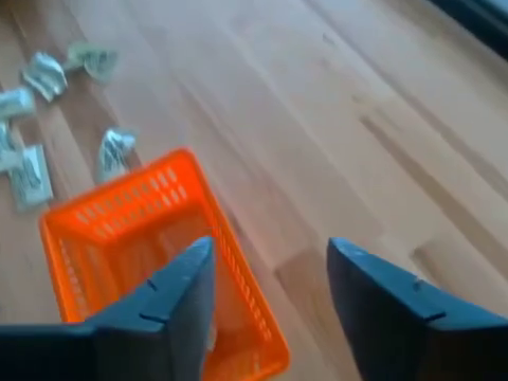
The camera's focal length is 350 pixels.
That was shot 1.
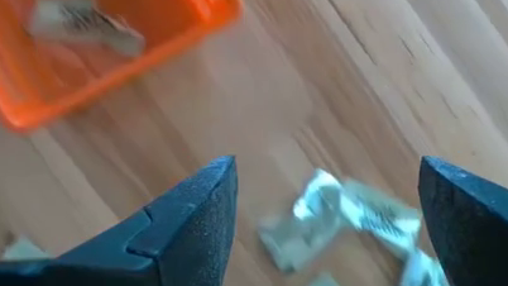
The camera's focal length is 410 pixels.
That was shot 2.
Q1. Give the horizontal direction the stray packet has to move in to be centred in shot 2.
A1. right

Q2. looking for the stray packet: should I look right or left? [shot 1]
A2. left

